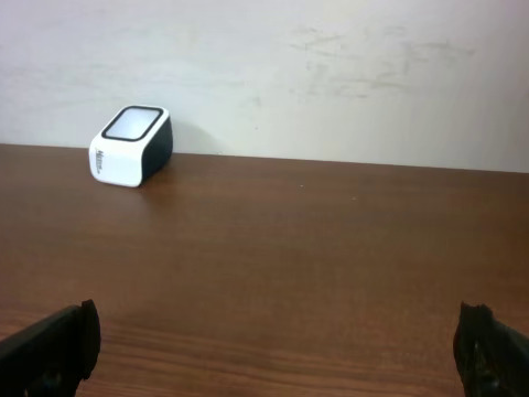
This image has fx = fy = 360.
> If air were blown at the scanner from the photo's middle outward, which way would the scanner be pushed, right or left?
Left
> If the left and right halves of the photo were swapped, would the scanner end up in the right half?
Yes
